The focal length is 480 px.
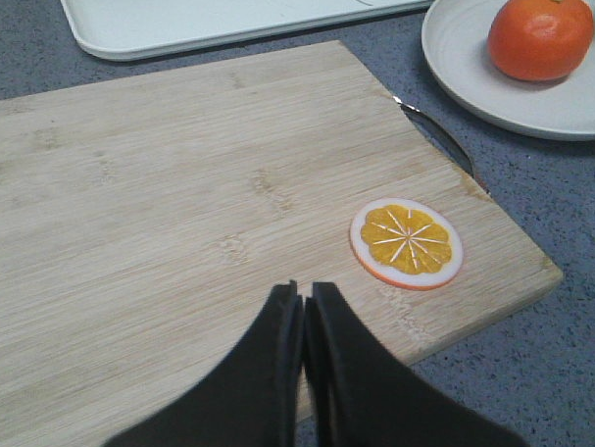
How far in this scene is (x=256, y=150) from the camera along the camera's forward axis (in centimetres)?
28.8

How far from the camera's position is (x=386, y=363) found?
0.082 metres

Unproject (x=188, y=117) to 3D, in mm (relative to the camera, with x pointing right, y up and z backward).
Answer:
(-68, 67, -302)

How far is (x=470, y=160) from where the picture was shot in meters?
0.315

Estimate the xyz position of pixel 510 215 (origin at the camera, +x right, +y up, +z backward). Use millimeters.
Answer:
(130, 5, -294)

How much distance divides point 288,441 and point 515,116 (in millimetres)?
346

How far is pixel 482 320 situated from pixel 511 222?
68mm

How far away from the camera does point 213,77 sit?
0.330 metres

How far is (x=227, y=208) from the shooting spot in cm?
25.8

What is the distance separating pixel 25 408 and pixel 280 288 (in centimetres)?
13.2

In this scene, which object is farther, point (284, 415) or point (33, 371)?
point (33, 371)

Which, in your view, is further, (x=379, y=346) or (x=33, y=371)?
(x=33, y=371)

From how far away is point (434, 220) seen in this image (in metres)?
0.259

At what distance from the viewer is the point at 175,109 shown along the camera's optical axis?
12.02 inches

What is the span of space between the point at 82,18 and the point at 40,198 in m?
0.209

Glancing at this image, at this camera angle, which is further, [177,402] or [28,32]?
[28,32]

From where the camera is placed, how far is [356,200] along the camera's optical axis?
26.9 cm

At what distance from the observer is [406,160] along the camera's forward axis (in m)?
0.293

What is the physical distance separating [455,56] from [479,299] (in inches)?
9.64

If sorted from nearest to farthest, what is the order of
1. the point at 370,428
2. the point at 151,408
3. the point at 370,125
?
the point at 370,428 < the point at 151,408 < the point at 370,125

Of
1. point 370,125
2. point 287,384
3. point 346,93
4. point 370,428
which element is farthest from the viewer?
point 346,93

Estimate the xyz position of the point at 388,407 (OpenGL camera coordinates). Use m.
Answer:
(0.013, -0.026, -0.069)

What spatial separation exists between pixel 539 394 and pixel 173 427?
0.211 metres
